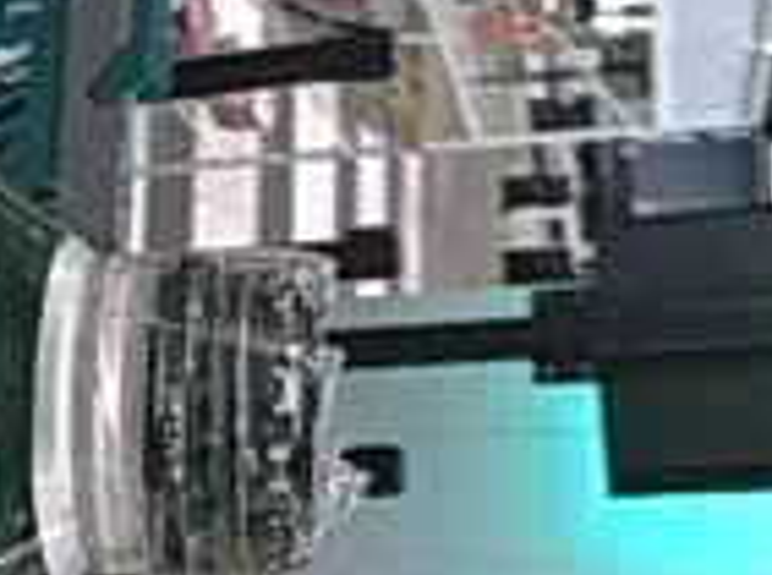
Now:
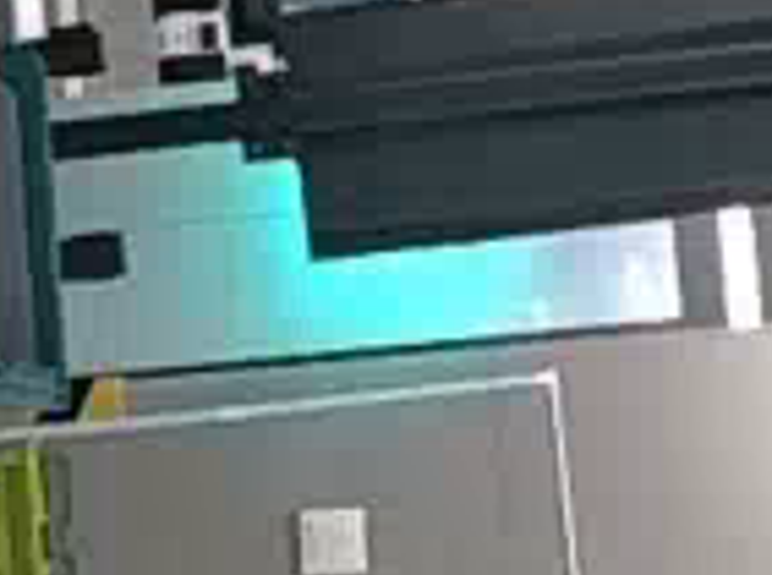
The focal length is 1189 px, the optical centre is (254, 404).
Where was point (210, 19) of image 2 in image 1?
[560, 214]
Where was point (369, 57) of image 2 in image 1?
[690, 274]
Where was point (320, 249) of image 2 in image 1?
[620, 484]
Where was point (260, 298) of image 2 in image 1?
[563, 522]
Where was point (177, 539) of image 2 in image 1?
out of view
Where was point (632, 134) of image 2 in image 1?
out of view
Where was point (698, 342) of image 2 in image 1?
out of view
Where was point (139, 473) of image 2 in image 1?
out of view
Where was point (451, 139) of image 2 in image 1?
out of view
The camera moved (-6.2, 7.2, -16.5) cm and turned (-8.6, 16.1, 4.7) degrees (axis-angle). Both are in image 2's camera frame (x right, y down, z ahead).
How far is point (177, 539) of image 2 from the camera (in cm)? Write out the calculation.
Match in image 1: out of view, so can't triangulate
Estimated depth ≈ 222.2 cm
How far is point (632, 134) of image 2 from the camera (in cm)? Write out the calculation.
Match in image 1: out of view, so can't triangulate
Estimated depth ≈ 149.5 cm
